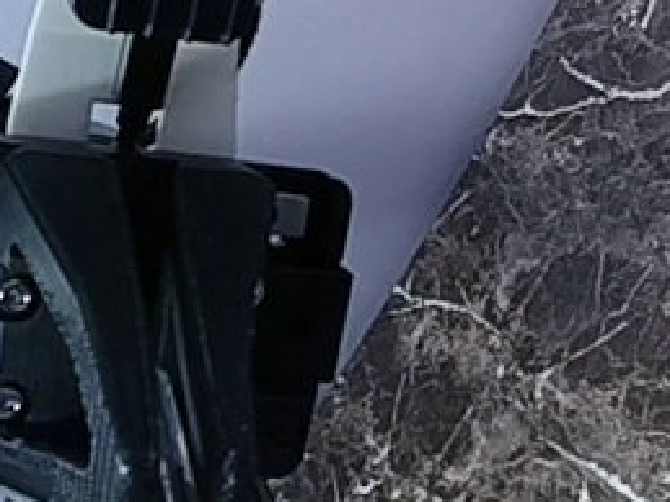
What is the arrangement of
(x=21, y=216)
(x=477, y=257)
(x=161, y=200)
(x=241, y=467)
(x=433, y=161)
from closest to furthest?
(x=241, y=467)
(x=21, y=216)
(x=161, y=200)
(x=477, y=257)
(x=433, y=161)

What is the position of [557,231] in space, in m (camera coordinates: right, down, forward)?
(0.142, -0.011, 0.555)

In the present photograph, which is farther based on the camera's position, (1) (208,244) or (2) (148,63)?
(2) (148,63)

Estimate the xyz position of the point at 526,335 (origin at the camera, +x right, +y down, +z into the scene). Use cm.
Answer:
(11.7, 5.1, 53.1)

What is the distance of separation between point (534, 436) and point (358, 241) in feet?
1.00

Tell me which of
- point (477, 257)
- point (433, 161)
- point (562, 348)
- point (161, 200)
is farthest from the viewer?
point (433, 161)

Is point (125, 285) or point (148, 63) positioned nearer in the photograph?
point (125, 285)

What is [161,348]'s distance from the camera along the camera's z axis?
0.412 ft

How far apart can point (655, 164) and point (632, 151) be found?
0.096 ft

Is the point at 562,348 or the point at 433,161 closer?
the point at 562,348

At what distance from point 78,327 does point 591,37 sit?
1.884 feet

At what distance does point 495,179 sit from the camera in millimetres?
655

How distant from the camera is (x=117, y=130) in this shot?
185mm

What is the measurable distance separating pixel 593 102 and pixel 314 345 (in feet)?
1.45

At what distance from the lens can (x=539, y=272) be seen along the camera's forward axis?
55.3cm

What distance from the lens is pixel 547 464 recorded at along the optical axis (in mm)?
459

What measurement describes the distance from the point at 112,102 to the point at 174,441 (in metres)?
0.09

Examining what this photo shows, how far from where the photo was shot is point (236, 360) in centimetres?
12.3

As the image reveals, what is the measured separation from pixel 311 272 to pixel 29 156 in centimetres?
7.3

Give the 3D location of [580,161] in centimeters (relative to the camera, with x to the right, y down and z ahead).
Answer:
(16.2, -5.6, 56.7)

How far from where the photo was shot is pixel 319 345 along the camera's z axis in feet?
0.66

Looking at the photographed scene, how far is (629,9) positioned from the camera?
1.946 feet

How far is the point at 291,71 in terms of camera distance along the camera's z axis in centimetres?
69.8
